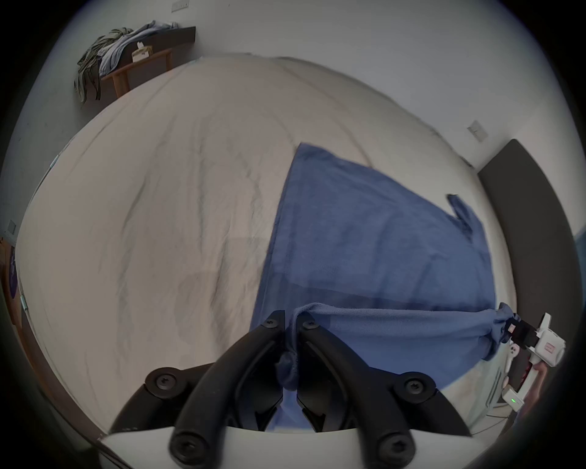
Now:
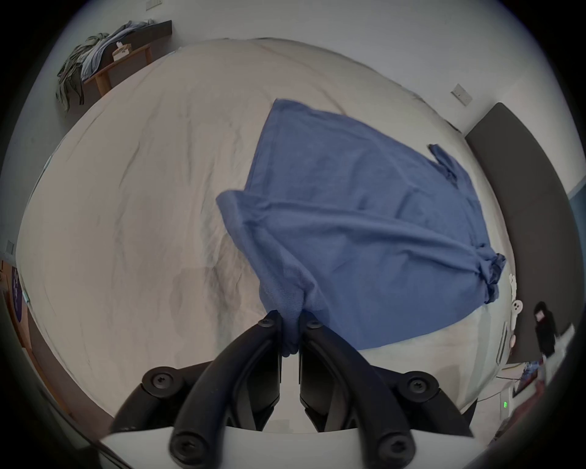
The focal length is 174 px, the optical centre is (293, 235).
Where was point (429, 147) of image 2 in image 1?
[448, 197]
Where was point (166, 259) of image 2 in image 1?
[177, 332]
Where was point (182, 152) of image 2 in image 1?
[192, 204]
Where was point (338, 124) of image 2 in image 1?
[364, 180]
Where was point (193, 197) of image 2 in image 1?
[205, 268]
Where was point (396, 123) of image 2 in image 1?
[418, 171]
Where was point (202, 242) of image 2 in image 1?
[216, 322]
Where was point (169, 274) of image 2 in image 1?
[182, 347]
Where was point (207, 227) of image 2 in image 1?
[221, 307]
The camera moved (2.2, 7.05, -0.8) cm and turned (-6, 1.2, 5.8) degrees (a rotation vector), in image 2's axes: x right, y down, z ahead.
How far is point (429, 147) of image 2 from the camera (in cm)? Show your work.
In image 1: (448, 197)
Lens distortion: too large to triangulate
Depth by eye ~ 37.2 cm
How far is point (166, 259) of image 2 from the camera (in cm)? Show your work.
In image 1: (177, 332)
Lens distortion: too large to triangulate
Depth by eye ~ 14.8 cm
